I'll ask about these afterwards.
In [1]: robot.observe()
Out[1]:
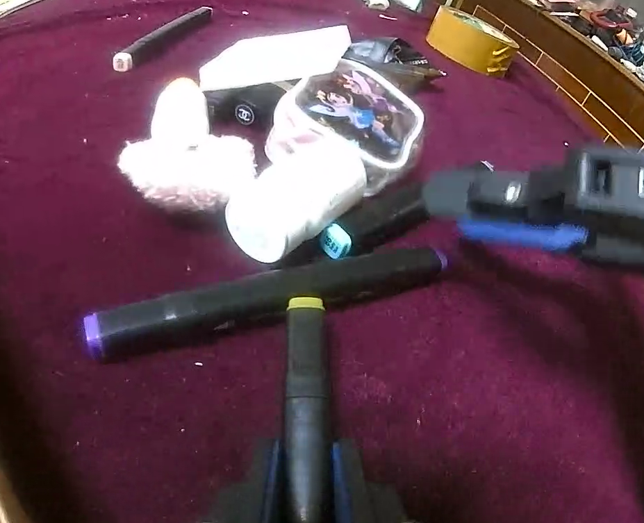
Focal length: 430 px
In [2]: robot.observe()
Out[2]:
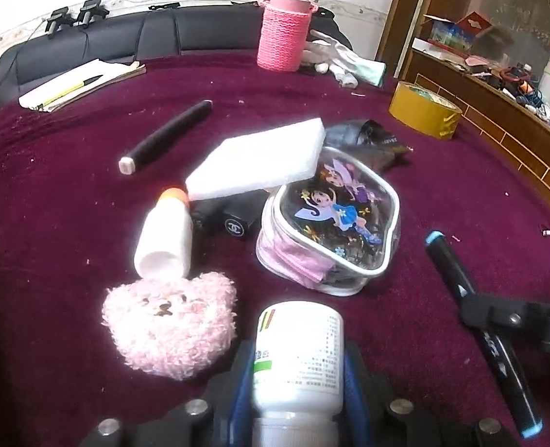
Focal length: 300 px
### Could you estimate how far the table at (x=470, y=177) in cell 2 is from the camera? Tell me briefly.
I'd estimate 12.0 inches.

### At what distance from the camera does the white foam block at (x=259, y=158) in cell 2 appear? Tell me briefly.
It's about 6.9 inches away.

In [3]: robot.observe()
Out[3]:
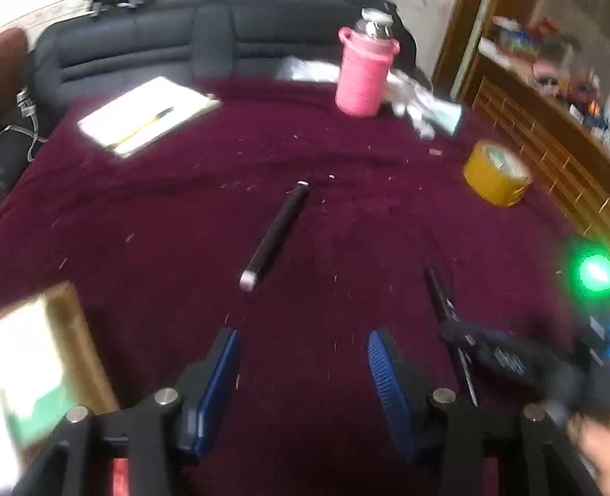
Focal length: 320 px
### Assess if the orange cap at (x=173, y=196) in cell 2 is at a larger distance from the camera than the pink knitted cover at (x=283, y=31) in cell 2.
no

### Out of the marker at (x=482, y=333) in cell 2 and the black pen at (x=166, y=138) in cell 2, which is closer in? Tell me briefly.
The marker, by the look of it.

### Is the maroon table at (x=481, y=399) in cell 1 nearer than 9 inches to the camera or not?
yes

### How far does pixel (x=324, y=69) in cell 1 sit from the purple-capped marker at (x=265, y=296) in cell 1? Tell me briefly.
They're about 5.4 inches apart.

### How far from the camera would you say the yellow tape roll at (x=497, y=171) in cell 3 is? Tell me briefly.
It's roughly 15.3 inches from the lens.

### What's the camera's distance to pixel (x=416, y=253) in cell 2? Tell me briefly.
I'd say 7.4 inches.

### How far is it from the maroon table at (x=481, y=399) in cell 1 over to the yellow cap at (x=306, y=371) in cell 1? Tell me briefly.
Best guess: 3.1 inches.

